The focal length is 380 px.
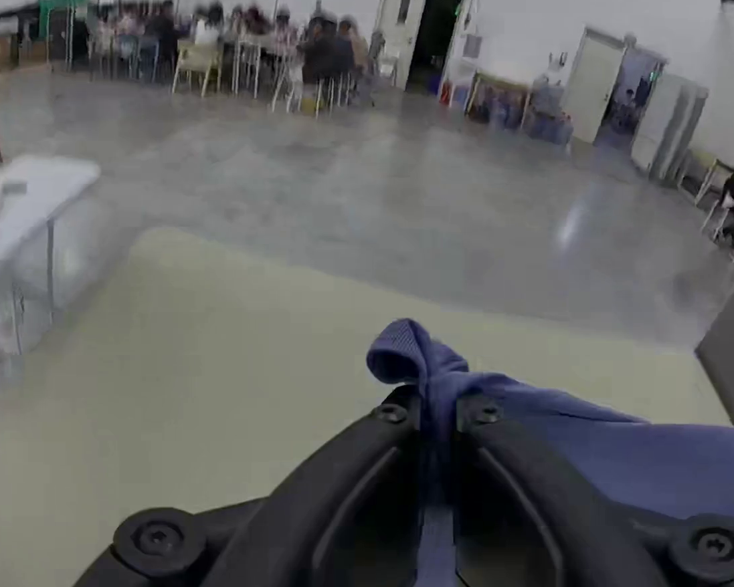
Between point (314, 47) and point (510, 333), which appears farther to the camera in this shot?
point (314, 47)

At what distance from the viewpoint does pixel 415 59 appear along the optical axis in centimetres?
586.4

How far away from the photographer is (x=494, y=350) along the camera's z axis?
1005 millimetres

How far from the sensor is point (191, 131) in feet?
10.643

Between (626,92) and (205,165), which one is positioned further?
(626,92)

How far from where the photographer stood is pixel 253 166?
110.83 inches

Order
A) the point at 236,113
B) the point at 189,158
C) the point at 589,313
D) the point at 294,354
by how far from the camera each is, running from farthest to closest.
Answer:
1. the point at 236,113
2. the point at 189,158
3. the point at 589,313
4. the point at 294,354

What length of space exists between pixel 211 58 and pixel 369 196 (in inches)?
127.93

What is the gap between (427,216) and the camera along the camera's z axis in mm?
2624

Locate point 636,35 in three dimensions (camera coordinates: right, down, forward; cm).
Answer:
(454.0, -437.4, 429.5)

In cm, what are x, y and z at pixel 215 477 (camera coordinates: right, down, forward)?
(-29.7, 35.4, 65.3)

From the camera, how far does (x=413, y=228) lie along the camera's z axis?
8.040 ft

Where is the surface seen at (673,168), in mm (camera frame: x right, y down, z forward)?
(5124, -1958, 4698)

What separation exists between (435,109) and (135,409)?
19.774 feet

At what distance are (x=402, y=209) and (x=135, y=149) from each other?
2345mm

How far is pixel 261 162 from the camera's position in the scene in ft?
9.525

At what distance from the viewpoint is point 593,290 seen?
7.205 ft

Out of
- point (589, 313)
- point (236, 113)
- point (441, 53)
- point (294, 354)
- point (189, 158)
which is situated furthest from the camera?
point (441, 53)

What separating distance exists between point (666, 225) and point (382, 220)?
3459 millimetres

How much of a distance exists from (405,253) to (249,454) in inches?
66.08

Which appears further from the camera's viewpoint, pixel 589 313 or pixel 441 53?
pixel 441 53

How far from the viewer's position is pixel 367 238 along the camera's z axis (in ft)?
7.465

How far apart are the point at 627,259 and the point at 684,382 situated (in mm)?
2109
